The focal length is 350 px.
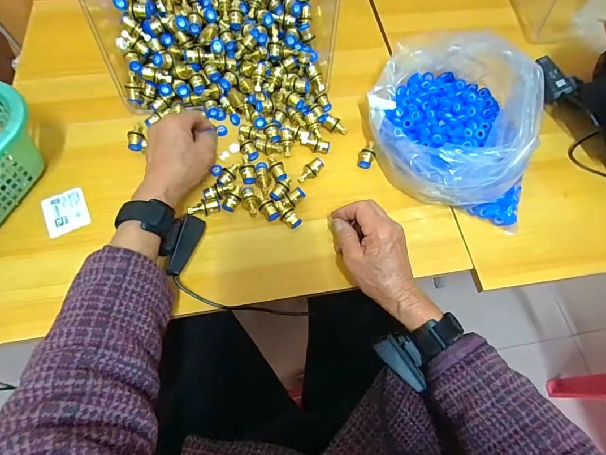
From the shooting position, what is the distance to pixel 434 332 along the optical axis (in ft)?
1.160

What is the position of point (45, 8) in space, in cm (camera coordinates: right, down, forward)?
(-41.1, -35.0, 56.2)

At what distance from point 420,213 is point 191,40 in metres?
0.402

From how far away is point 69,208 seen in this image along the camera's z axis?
44.8 cm

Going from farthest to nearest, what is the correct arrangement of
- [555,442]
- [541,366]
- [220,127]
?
[541,366] > [220,127] > [555,442]

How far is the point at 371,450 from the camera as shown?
35.8 centimetres

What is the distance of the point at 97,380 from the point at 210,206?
0.760 ft

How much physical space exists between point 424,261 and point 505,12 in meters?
0.496

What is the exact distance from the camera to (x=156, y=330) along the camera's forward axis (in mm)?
317

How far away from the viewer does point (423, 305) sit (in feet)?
1.210

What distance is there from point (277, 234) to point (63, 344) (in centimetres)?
25.0

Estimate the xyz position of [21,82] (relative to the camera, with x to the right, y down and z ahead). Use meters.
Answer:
(-0.431, -0.221, 0.538)

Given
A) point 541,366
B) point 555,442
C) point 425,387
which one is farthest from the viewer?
point 541,366

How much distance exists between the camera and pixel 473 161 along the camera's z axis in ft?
1.362

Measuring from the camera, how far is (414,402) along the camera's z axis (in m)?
0.410

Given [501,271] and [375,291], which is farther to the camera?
[501,271]

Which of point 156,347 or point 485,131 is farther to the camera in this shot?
point 485,131

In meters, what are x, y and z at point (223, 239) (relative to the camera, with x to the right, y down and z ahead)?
(-0.101, 0.015, 0.446)

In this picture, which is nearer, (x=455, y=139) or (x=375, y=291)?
(x=375, y=291)

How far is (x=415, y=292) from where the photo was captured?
37.6 cm

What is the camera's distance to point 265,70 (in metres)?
0.510

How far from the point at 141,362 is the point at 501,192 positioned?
0.436m

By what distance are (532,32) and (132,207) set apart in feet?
2.298
